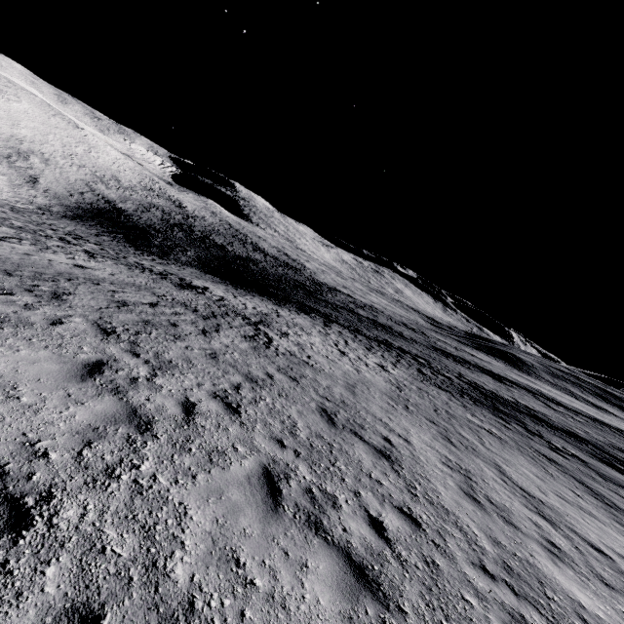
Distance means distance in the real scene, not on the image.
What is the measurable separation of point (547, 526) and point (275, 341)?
11802 mm

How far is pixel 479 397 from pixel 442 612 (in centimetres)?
2271

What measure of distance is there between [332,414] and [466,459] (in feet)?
17.0

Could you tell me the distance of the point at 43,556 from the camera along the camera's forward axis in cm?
279

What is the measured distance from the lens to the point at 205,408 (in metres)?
6.52

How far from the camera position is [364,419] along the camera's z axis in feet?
32.8

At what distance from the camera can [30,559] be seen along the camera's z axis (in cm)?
273

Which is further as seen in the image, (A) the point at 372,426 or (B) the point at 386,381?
(B) the point at 386,381

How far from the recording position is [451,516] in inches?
259

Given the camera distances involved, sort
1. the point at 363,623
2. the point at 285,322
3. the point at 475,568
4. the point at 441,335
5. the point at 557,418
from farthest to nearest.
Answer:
the point at 441,335 > the point at 557,418 > the point at 285,322 > the point at 475,568 > the point at 363,623

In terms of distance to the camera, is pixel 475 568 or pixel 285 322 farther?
pixel 285 322

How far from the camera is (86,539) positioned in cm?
308

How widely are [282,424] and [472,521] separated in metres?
4.60

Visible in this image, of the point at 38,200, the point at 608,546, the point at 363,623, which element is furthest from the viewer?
the point at 38,200

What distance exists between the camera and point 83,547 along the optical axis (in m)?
3.00

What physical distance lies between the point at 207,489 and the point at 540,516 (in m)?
9.51

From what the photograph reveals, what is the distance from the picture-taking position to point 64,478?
142 inches

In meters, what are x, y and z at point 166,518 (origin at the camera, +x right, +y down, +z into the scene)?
(-1.72, 2.43, 3.68)

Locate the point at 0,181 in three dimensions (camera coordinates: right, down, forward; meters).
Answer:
(-52.11, -21.77, 52.19)

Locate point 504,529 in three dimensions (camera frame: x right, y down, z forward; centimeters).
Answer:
(432, 488, 699)

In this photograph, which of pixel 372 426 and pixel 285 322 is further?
pixel 285 322

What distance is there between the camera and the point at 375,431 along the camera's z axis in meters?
9.45

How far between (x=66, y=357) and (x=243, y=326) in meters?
10.3
